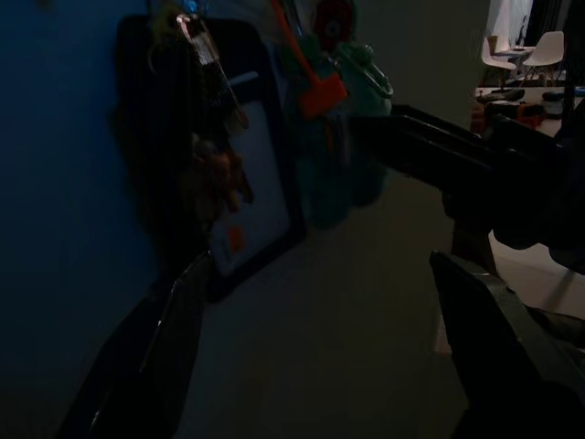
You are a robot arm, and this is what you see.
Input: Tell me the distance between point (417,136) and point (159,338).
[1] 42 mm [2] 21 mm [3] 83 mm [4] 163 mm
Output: 4
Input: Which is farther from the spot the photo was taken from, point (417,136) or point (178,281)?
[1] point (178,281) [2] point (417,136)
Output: 2
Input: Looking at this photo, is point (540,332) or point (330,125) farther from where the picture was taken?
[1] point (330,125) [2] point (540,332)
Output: 1
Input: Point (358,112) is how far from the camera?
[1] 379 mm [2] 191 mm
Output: 2
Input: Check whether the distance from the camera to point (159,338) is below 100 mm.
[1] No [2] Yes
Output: 2
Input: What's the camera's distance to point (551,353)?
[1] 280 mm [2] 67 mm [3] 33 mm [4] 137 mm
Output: 2
